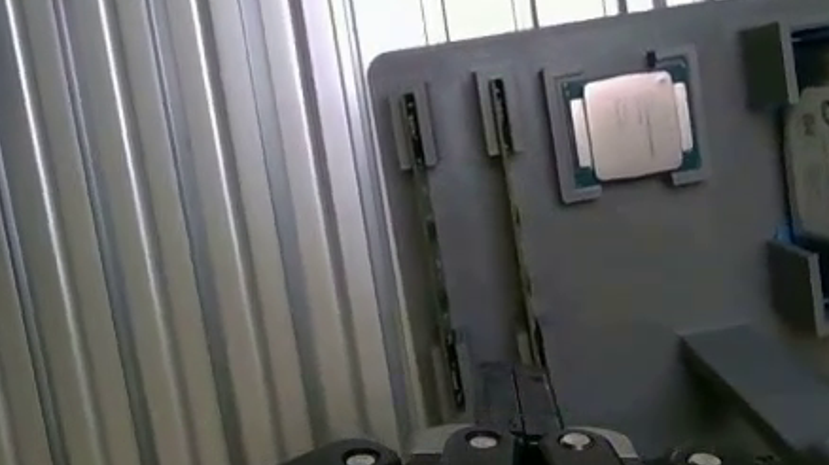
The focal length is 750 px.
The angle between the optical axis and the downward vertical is 8°.
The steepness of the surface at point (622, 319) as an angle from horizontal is 1°.
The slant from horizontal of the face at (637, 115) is 2°.
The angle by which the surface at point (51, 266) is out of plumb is 90°.
